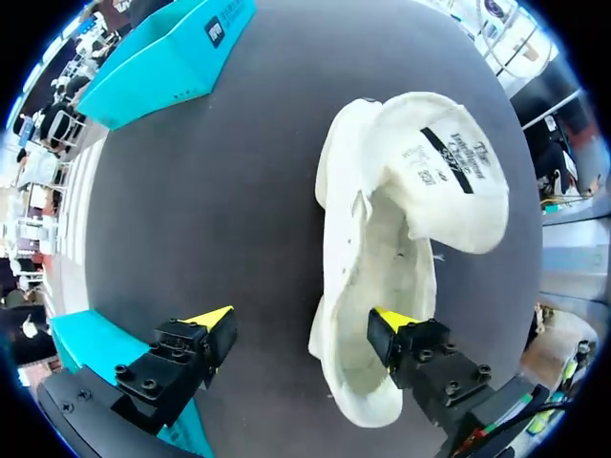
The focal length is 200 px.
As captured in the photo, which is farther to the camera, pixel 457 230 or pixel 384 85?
pixel 384 85

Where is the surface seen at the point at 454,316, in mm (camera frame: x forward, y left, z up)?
(193, -198, -108)

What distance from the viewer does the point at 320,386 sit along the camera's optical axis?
0.652 feet

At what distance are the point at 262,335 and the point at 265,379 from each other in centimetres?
6.7

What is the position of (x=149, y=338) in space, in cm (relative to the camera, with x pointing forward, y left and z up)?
(21.9, 24.5, -16.6)

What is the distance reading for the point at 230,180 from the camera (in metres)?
0.225

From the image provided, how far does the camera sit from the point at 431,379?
4.1 cm

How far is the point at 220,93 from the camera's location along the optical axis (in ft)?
0.783

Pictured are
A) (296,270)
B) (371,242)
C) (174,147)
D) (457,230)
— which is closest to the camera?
(457,230)

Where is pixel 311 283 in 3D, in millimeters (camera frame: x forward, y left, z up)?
(210, -9, -53)

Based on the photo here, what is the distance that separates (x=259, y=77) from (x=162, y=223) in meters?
0.258

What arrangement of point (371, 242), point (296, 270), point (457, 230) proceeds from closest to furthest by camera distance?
point (457, 230)
point (371, 242)
point (296, 270)

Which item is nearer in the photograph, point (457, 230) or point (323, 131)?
point (457, 230)

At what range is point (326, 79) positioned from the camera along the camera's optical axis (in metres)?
0.228

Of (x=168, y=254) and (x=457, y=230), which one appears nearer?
(x=457, y=230)

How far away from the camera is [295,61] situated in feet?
0.770

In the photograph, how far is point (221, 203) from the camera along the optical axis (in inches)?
8.82

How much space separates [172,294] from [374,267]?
0.822 feet

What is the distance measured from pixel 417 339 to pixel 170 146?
1.146ft

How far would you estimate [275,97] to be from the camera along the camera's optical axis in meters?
0.231

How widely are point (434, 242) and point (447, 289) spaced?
0.063 meters

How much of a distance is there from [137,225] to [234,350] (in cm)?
23.1

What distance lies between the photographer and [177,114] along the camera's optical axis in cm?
24.2
